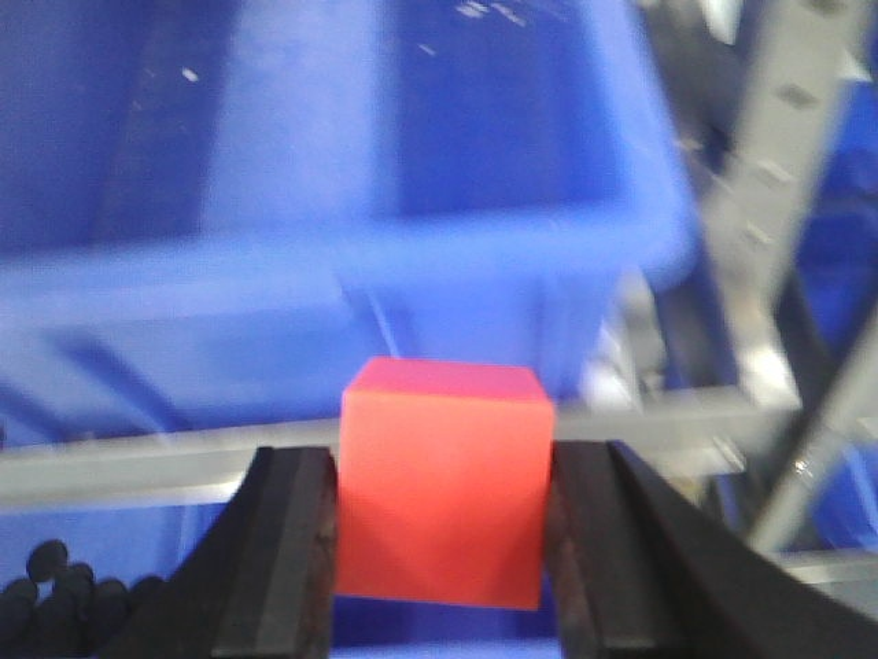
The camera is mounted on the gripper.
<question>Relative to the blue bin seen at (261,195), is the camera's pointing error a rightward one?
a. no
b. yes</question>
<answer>b</answer>
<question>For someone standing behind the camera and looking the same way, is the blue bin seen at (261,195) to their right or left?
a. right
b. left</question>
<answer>b</answer>
